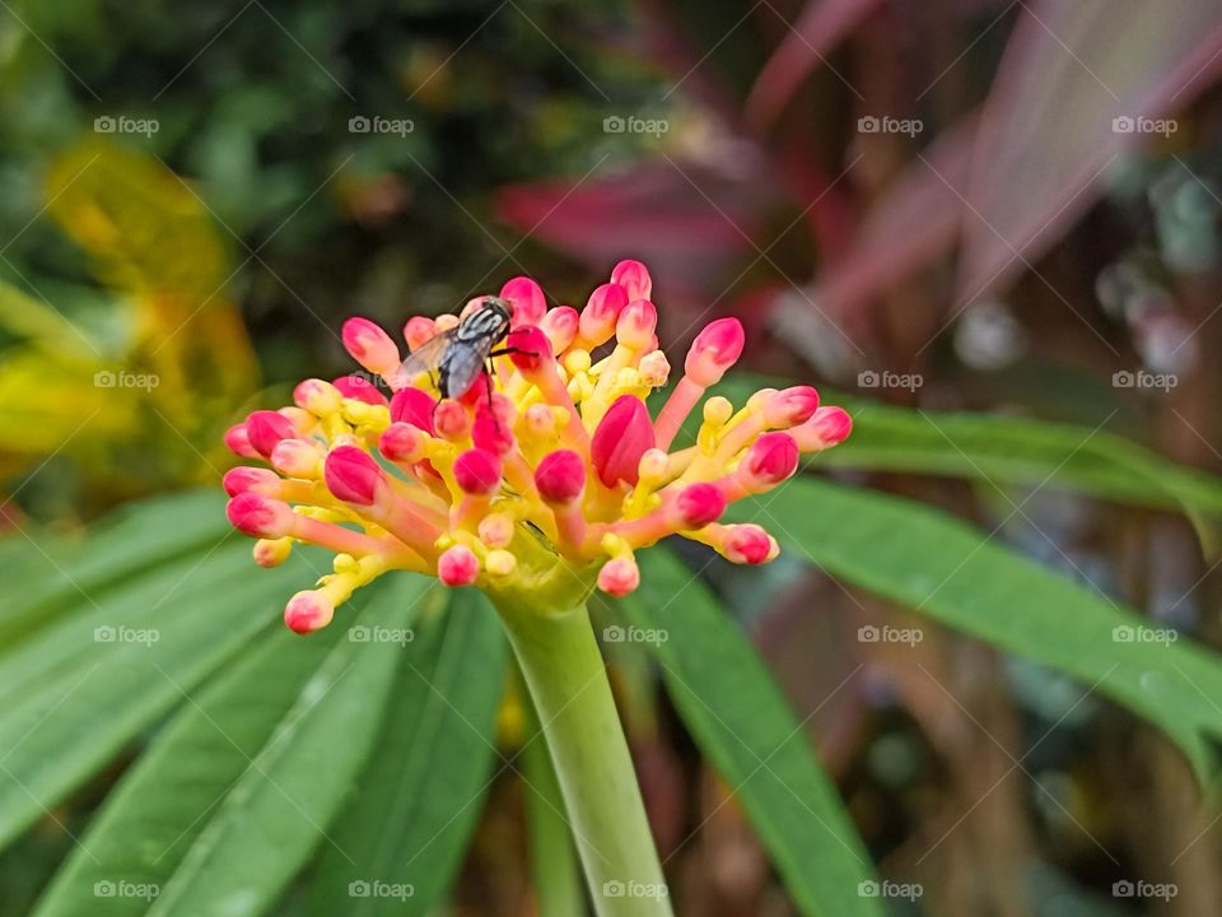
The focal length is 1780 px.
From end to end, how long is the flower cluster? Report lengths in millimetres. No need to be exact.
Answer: 38 mm.
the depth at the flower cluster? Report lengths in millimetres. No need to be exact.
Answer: 110 mm.
